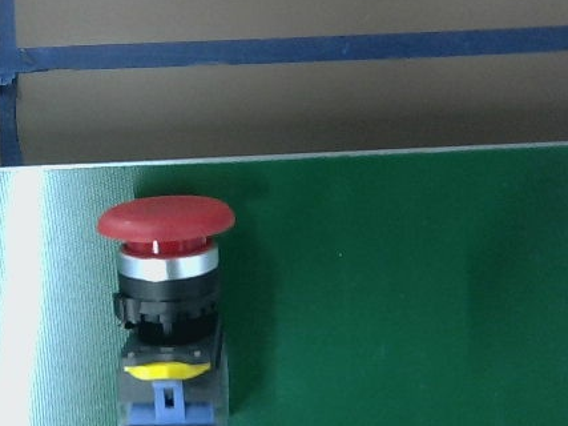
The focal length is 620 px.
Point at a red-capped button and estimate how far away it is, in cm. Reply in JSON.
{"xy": [165, 225], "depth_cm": 17.5}
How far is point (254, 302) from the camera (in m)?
0.20
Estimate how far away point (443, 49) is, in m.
0.26
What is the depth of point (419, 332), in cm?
20.2
